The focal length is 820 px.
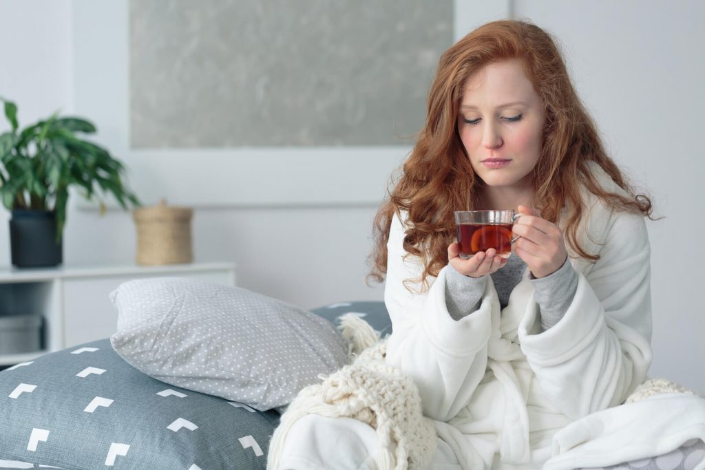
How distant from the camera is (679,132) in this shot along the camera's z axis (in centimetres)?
373

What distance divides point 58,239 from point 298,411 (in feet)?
6.61

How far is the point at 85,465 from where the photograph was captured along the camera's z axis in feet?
4.77

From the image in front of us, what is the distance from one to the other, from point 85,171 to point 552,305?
2.13m

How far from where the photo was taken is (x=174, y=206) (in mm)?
3301

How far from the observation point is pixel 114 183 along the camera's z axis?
306 centimetres

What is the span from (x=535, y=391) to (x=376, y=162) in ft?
7.00

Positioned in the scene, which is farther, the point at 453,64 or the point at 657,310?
the point at 657,310

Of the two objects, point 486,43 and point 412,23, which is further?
point 412,23

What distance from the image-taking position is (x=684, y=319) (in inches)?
147

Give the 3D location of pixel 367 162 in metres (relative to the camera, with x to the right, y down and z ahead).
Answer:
(0.06, -0.31, 3.52)

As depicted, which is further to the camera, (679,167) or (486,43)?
(679,167)

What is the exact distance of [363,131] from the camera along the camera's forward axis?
354 cm

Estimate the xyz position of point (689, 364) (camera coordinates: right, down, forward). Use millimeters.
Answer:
(1532, 588, 3732)

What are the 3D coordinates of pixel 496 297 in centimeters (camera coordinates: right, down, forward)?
(26, 11, 147)

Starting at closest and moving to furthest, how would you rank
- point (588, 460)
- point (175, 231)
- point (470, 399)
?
1. point (588, 460)
2. point (470, 399)
3. point (175, 231)

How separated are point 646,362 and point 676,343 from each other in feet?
8.23

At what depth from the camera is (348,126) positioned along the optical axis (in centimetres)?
352

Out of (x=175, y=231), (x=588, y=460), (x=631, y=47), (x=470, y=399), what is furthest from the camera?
(x=631, y=47)

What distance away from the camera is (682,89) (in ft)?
12.3

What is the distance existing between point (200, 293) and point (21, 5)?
2.04m

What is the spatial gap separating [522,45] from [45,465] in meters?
1.17

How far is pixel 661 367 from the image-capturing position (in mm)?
3711
